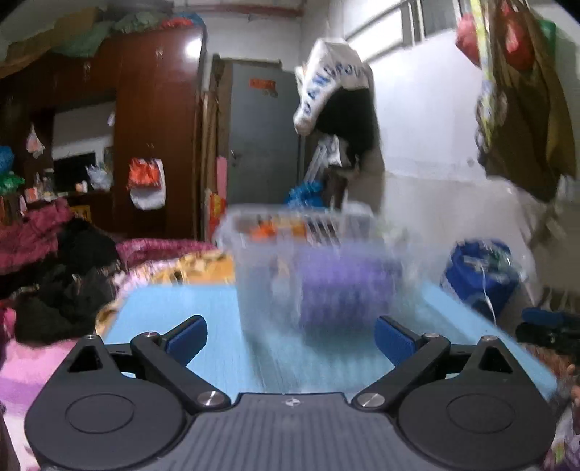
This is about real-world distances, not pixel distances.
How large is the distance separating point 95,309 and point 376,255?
979 millimetres

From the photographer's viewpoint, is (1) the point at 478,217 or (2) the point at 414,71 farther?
(2) the point at 414,71

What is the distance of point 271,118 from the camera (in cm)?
249.6

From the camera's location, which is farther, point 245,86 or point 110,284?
point 245,86

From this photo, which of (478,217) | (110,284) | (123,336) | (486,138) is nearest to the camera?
(123,336)

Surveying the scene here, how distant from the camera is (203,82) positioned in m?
2.347

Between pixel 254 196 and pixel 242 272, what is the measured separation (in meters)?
2.561

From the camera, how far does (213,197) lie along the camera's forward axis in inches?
98.93

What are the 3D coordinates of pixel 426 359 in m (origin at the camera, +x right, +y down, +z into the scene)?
(0.046, 0.035, 0.079)

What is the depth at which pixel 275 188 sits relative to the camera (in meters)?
2.772

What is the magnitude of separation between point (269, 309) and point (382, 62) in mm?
1542

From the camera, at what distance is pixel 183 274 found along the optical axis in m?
1.026

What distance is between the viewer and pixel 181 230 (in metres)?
2.350

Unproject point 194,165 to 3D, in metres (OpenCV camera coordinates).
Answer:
(-0.876, -0.845, 2.263)

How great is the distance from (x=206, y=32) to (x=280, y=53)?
884mm

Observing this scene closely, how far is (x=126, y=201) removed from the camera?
2.123 m

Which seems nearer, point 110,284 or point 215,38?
point 110,284

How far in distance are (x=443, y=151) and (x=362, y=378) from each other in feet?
3.317

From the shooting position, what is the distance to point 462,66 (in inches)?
27.35

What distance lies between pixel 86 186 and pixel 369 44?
268.0 cm

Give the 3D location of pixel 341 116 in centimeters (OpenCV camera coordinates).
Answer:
(27.1, -74.9, 128.1)

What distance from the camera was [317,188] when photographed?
6.179 ft

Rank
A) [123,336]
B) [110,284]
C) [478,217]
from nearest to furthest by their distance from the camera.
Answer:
[123,336] < [478,217] < [110,284]
